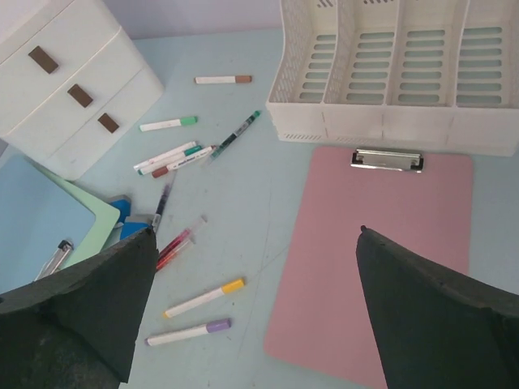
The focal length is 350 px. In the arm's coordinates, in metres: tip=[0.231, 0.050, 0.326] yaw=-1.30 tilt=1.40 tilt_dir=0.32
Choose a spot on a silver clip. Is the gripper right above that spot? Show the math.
Silver clip: at (401, 161)
Where the gripper would land: (337, 332)
Offset right in the picture ≈ 0.113 m
Offset up in the picture ≈ 0.221 m
Picture right, in the arm's axes = (cos(yaw), sin(yaw)) = (cos(-1.30), sin(-1.30)) = (0.267, -0.964)
Picture up, in the arm's axes = (-sin(yaw), cos(yaw)) = (0.964, 0.267)
Move = offset right × picture right + offset up × picture up = 0.113 × (0.267, -0.964) + 0.221 × (0.964, 0.267) = (0.243, -0.050) m
New position = tip + move = (0.231, 0.050) + (0.243, -0.050) = (0.474, 0.000) m
Length of the move = √(0.243² + (-0.050)²) = 0.248 m
Lined up (within 0.02 m)? 0.248 ≥ 0.02, so no
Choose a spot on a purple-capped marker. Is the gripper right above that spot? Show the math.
Purple-capped marker: at (215, 326)
Where the gripper would land: (337, 332)
Offset right in the picture ≈ -0.156 m
Offset up in the picture ≈ 0.012 m
Picture right, in the arm's axes = (cos(yaw), sin(yaw)) = (cos(-1.30), sin(-1.30)) = (0.267, -0.964)
Picture up, in the arm's axes = (-sin(yaw), cos(yaw)) = (0.964, 0.267)
Move = offset right × picture right + offset up × picture up = -0.156 × (0.267, -0.964) + 0.012 × (0.964, 0.267) = (-0.030, 0.154) m
New position = tip + move = (0.231, 0.050) + (-0.030, 0.154) = (0.201, 0.204) m
Length of the move = √((-0.030)² + 0.154²) = 0.157 m
Lined up (within 0.02 m)? 0.157 ≥ 0.02, so no
